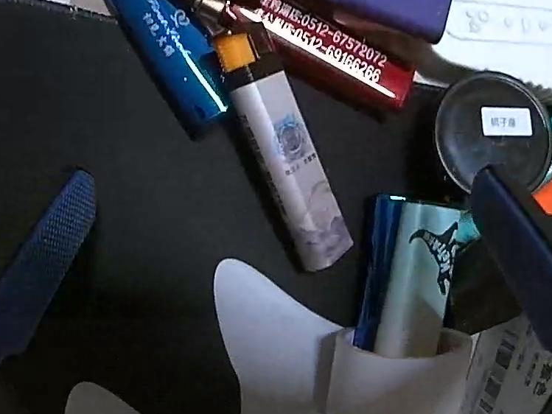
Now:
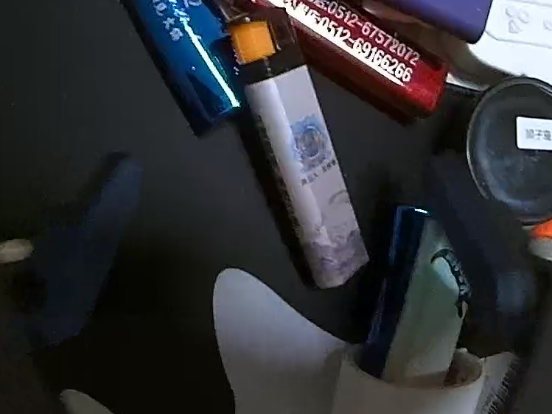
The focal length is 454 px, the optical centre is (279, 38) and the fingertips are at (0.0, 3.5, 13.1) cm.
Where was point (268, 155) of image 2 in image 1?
[255, 151]
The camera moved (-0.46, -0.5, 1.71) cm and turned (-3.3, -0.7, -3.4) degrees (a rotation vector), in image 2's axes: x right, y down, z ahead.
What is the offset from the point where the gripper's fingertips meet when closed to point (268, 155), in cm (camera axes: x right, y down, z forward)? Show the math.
Match in image 1: (255, 151)
Lens distortion: small
With the camera's turn undone = (255, 151) rotated by (3.3, 0.7, 3.4) degrees = (255, 122)
Parallax in y = 122 − 155 = -33 px
Pixels from centre = 122 − 38 = 84 px
Depth = (focal length × move down − pixels from centre × move ahead) / parallax = (454 × (-0.5) − 84 × 1.71) / (-33) = (-227 − 143.64) / (-33) = -370.64 / (-33) = 11.2 cm
Right of the camera = (x − centre x) × depth / focal length = (268 − 279) × 11.2 / 454 = -0.3 cm
Down from the camera = (y − centre y) × depth / focal length = (155 − 38) × 11.2 / 454 = 2.9 cm
Offset = (right, down, depth) − fingertips = (-0.3, 2.9, 11.2) − (0.0, 3.5, 13.1) = (-0.3, -0.6, -1.9) cm
Would the fingertips close on that exact spot? maybe
